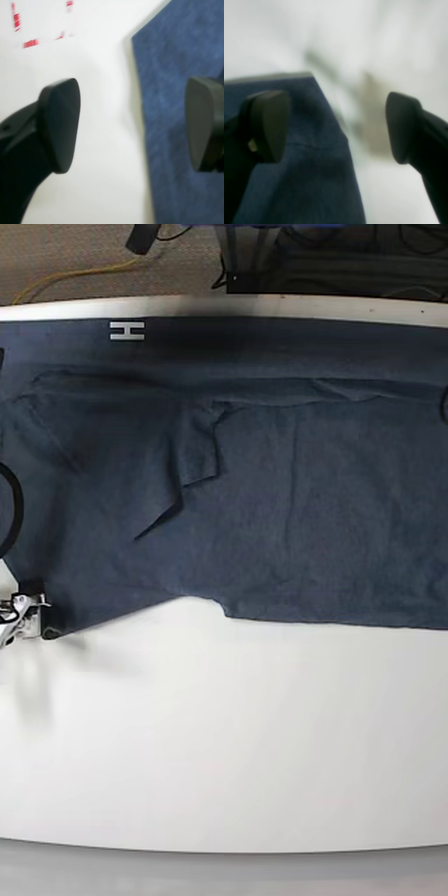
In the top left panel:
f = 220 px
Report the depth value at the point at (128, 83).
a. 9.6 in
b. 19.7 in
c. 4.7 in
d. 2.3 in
a.
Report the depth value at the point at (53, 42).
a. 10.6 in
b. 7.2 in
a.
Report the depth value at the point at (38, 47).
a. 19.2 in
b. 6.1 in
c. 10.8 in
c.
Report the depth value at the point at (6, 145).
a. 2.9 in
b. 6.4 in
a.
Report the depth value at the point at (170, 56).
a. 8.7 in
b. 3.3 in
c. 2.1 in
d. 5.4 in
a.
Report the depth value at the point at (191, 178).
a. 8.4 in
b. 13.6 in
a.
